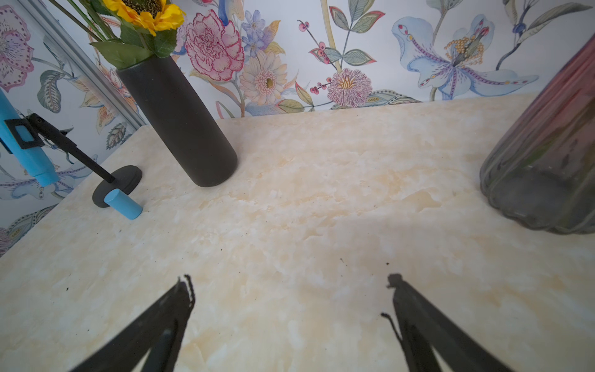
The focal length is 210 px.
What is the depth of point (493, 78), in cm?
35.3
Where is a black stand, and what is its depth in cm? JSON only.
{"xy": [125, 179], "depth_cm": 49.0}
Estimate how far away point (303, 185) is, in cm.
34.0
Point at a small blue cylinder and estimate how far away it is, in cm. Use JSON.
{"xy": [116, 199], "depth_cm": 38.0}
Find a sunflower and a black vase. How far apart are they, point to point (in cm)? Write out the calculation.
Sunflower: at (151, 14), depth ~ 23.3 cm
Black vase: at (168, 99), depth ~ 29.1 cm
Offset in the image plane ~ 7.1 cm
Depth offset = 29.1 - 23.3 = 5.8 cm
Straight-line distance = sqrt(offset in the image plane**2 + depth offset**2) = sqrt(7.1**2 + 5.8**2) = 9.2 cm
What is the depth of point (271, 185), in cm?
36.0
